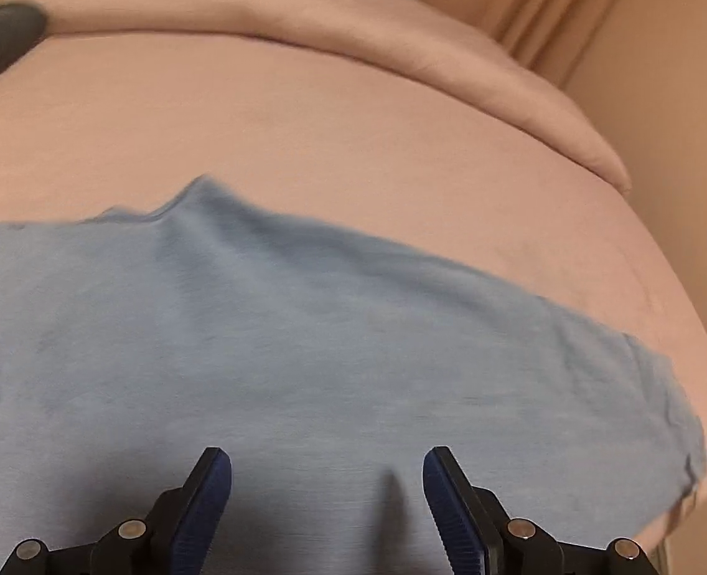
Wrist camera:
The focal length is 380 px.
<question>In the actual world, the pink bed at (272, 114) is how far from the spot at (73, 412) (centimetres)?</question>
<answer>28.7cm</answer>
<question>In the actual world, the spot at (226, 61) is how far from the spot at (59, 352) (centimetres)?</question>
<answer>39.7cm</answer>
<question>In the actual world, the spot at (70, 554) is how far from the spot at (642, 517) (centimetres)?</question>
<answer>29.7cm</answer>
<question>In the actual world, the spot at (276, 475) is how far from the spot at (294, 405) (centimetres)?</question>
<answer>2.8cm</answer>
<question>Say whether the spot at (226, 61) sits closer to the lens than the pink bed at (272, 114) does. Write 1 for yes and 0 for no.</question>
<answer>0</answer>
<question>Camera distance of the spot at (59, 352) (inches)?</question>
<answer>4.5in</answer>
